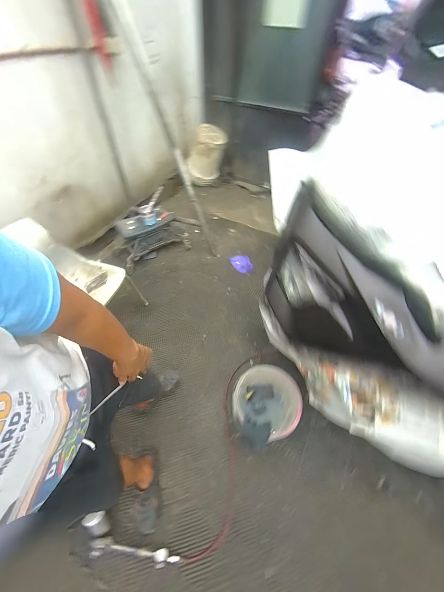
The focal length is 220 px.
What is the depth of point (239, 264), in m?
1.922
